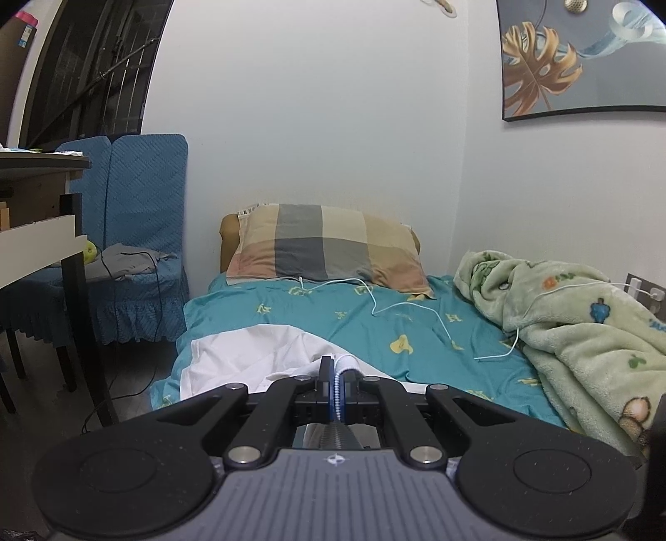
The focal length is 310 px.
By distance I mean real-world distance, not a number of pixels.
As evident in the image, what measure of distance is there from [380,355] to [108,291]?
2.703 feet

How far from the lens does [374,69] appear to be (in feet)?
3.86

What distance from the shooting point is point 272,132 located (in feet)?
3.89

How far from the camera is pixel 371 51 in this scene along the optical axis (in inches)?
44.99

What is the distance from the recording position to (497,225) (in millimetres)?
1218

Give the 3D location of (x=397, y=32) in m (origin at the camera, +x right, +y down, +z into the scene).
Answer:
(0.305, -1.283, 1.121)

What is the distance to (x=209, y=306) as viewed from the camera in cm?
74.2

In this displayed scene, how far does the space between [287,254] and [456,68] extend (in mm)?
1333

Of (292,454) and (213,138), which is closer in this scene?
(292,454)

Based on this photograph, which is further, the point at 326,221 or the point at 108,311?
the point at 326,221

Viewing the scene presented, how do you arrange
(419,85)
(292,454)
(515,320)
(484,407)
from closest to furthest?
(292,454)
(484,407)
(515,320)
(419,85)

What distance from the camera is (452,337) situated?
74.1cm

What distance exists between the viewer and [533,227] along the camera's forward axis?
3.306ft

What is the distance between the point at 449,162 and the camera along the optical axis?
1395mm

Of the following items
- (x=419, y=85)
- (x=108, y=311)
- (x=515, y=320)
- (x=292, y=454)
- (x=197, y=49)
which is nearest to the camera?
(x=292, y=454)

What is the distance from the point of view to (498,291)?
861mm

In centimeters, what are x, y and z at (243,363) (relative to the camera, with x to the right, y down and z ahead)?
(-13.6, 10.6, 43.5)

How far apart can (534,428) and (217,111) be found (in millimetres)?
1432

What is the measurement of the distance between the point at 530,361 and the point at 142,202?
1.44m

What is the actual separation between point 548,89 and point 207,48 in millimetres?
1438

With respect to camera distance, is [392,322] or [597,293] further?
[392,322]

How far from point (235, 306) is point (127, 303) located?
16.75 inches

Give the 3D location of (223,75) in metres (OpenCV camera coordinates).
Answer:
(-0.495, -0.945, 1.052)
